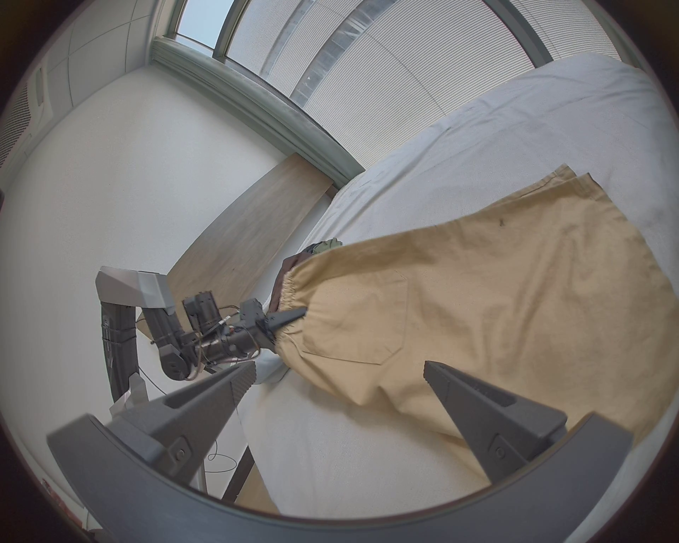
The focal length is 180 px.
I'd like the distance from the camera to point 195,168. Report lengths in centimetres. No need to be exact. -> I'd estimate 85 centimetres.
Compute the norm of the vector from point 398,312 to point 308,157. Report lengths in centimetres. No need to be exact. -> It comes to 141 centimetres.
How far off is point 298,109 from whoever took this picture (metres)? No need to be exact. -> 1.04 metres from the camera.
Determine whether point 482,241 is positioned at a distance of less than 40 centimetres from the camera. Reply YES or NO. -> YES.
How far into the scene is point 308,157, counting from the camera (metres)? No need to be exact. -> Around 1.24 metres.
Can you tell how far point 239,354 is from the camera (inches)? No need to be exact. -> Depth: 10 inches.
